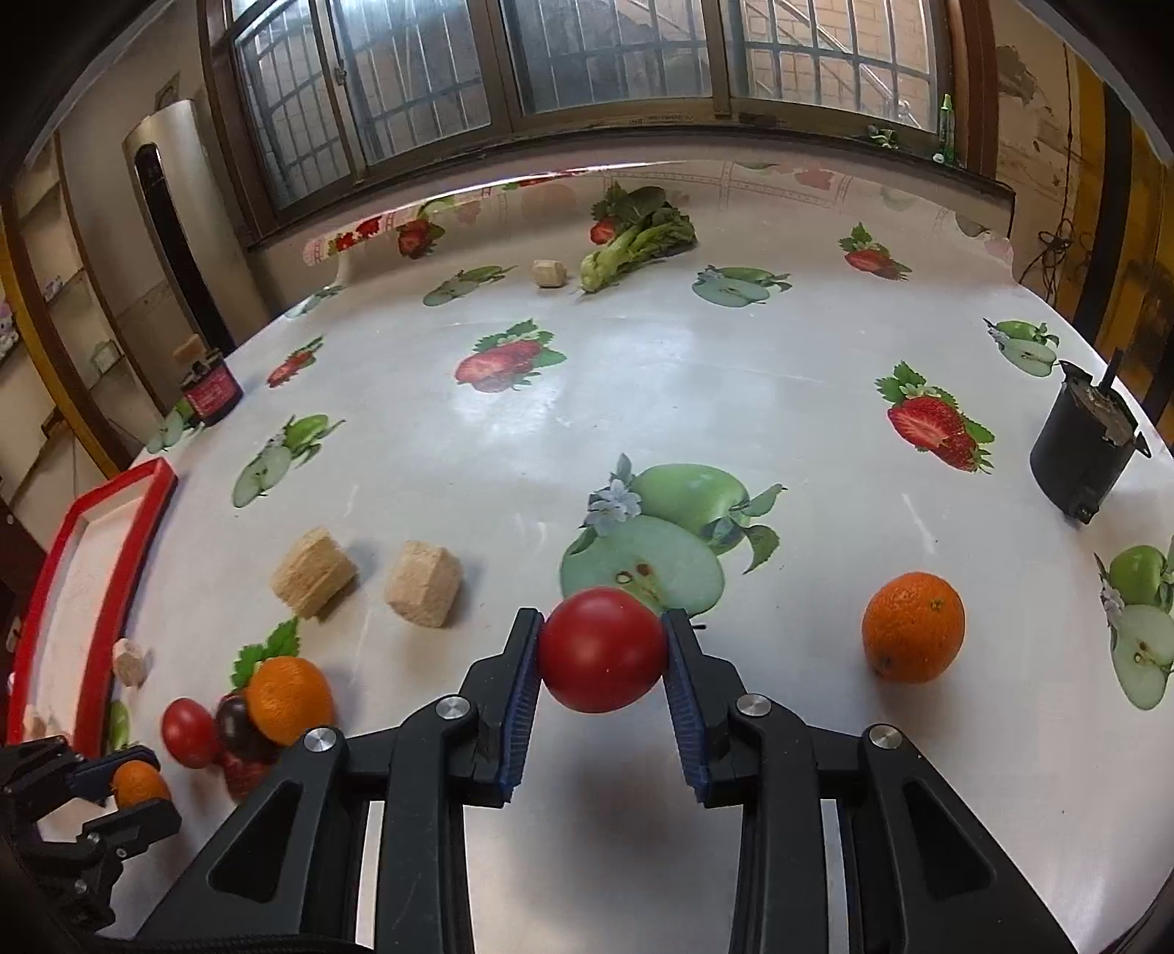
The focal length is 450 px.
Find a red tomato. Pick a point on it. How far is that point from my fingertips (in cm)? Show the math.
Where the fingertips would meet: at (602, 629), depth ≈ 12.9 cm
Red tomato: at (601, 643), depth ≈ 10.1 cm
Ahead = object depth − fingertip depth = 10.1 − 12.9 = -2.8 cm
Right of the fingertips ≈ -0.1 cm
Down from the fingertips ≈ -0.4 cm
Distance = √(ahead² + right² + down²) = √((-2.8)² + (-0.1)² + (-0.4)²) = 2.8 cm
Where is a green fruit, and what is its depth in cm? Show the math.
Position in the image: (646, 558)
Opposite edges: (580, 551), (724, 577)
Size in pixels = √((724 − 580)² + (577 − 551)²) = 146 px
Real size ≈ 5.6 cm
Distance = focal length × real size ÷ size in pixels = 450 × 5.6 ÷ 146 = 17.3 cm
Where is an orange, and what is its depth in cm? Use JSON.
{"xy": [915, 621], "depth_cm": 10.7}
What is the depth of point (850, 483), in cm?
18.0
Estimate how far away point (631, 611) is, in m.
0.107
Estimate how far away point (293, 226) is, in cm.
128.0
